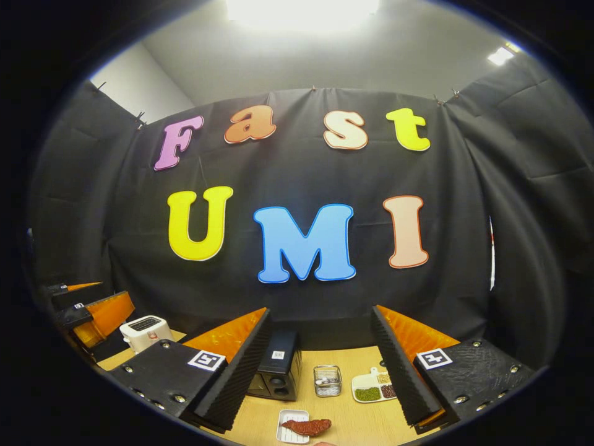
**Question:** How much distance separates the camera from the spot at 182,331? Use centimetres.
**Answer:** 63.9 centimetres.

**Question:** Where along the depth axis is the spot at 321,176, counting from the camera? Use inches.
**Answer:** 28.6 inches.

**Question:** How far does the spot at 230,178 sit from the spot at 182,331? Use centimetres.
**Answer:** 77.8 centimetres.

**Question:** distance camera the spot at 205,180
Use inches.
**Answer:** 29.3 inches.

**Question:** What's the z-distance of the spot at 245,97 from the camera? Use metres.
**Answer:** 0.814 metres.

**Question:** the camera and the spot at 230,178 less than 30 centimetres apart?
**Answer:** Nope.

